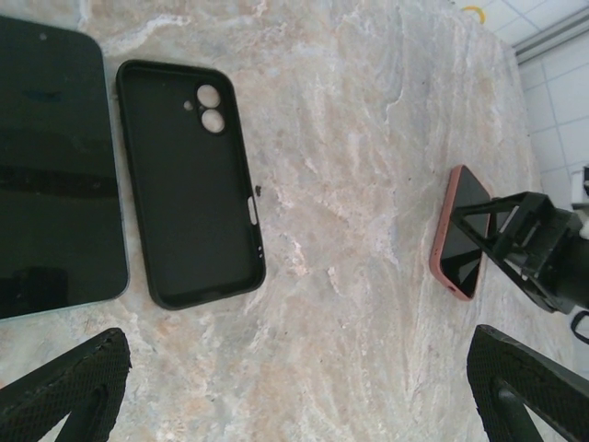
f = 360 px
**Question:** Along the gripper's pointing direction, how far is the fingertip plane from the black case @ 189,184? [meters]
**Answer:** 0.141 m

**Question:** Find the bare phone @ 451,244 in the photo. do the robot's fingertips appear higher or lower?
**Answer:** lower

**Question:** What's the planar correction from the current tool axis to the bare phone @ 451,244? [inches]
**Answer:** 6.4 in right, 4.7 in down

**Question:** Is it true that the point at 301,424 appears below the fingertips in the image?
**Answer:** yep

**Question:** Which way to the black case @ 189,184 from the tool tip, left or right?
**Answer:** left

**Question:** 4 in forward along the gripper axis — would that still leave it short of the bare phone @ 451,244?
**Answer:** yep

